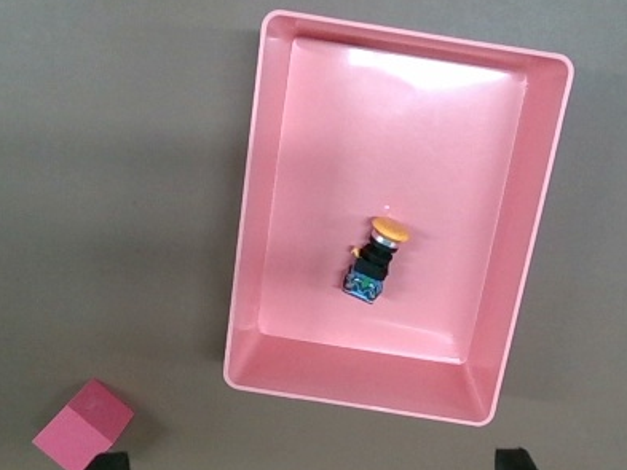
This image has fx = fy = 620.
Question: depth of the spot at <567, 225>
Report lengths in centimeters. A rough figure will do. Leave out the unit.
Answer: 58

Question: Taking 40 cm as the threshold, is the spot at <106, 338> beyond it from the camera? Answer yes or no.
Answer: yes

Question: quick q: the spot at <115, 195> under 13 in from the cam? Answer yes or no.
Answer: no

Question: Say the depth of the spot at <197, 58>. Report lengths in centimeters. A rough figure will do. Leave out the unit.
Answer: 58

